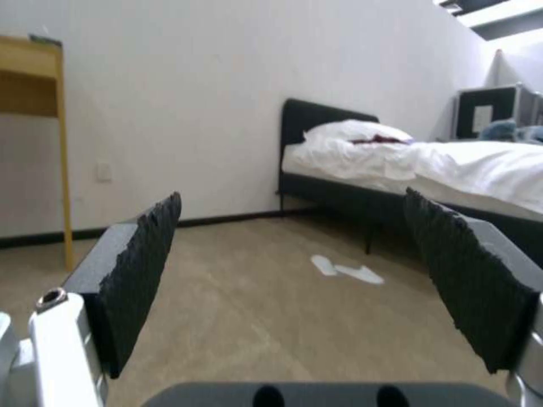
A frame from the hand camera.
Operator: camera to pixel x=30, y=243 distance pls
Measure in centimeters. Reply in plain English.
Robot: Relative to the camera, pixel x=30, y=243 sits at a depth of 162.1 cm.
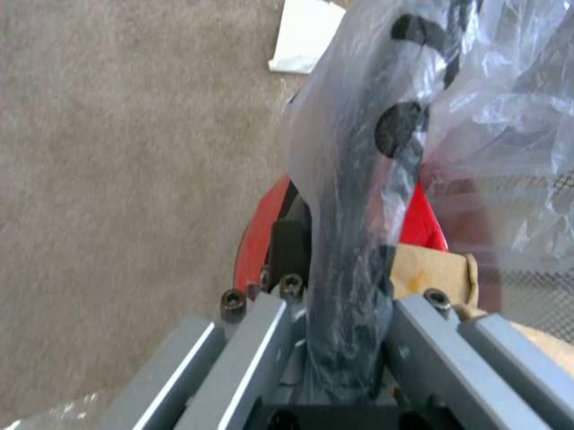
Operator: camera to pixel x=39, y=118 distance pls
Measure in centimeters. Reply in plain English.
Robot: Relative to the camera, pixel x=39, y=118 sits at a depth of 41.7 cm.
